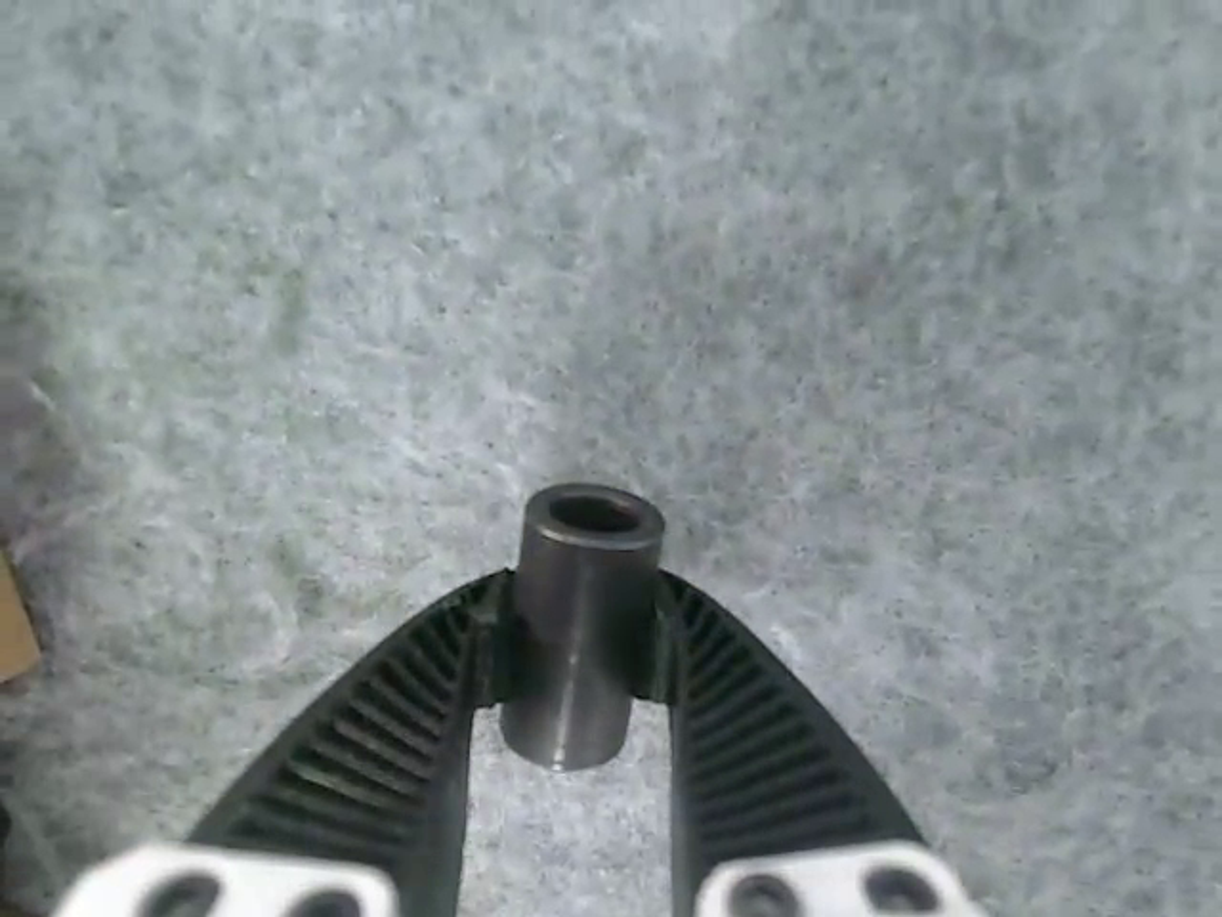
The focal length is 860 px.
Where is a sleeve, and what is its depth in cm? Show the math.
Pixel: (579, 661)
Endpoints: (563, 770), (595, 485)
Size in pixels = √((595 - 563)² + (770 - 485)²) = 287 px
Physical size ≈ 4.0 cm
Depth = focal length · physical size / size in pixels = 860 · 4.0 / 287 = 12.0 cm
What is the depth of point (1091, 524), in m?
0.141
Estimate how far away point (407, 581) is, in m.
0.148
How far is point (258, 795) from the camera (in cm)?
8.4
